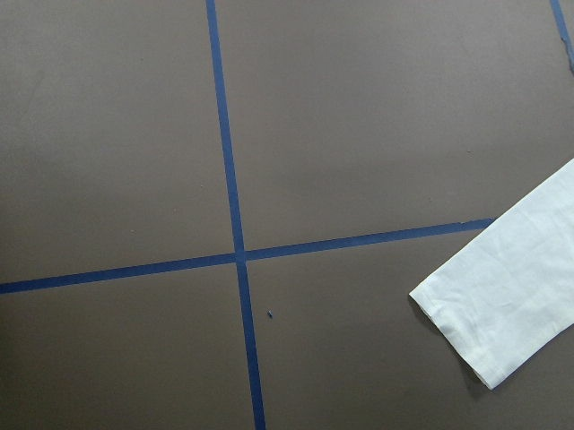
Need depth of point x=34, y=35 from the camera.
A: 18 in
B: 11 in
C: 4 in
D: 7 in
A
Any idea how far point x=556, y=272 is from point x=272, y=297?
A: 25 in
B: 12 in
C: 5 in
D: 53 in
B
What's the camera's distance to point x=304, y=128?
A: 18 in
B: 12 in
A
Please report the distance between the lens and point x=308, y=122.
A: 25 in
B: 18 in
B
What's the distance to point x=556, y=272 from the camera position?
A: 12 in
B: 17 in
B
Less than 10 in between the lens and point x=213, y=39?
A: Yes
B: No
B
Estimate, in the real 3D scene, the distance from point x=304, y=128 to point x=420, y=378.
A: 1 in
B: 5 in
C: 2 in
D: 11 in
D
